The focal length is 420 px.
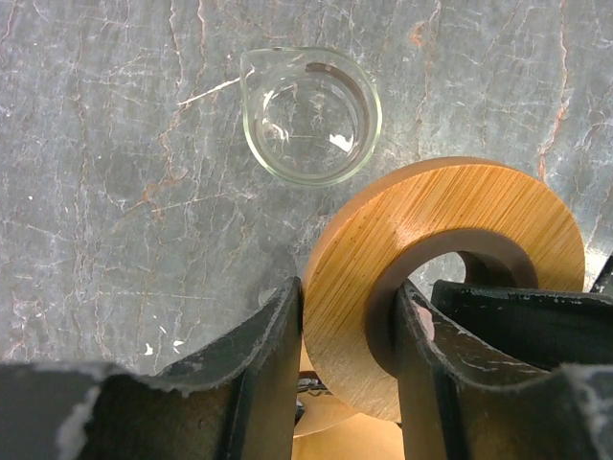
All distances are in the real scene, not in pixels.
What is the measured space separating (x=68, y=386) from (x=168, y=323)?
35.8 cm

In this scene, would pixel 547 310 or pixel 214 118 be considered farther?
pixel 214 118

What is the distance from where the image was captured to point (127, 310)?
0.37 m

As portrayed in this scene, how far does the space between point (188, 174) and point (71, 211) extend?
9.7 centimetres

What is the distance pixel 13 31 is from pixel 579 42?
45.7 cm

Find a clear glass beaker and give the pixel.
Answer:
(309, 113)

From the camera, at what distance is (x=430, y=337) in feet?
0.28

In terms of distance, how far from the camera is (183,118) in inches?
13.58

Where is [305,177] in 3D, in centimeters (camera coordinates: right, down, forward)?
(0.0, -4.4, 35.3)

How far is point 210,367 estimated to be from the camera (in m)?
0.07

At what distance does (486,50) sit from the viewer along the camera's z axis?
1.111 ft

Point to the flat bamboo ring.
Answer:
(439,220)

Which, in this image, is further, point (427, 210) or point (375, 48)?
point (375, 48)

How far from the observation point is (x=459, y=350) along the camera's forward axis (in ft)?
0.25

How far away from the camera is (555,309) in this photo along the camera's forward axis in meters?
0.12

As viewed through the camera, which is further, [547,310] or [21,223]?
[21,223]

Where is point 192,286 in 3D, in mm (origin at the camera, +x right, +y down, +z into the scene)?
(-97, 48, 367)

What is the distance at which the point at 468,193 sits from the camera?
0.357 feet

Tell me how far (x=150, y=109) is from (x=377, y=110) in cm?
18.3
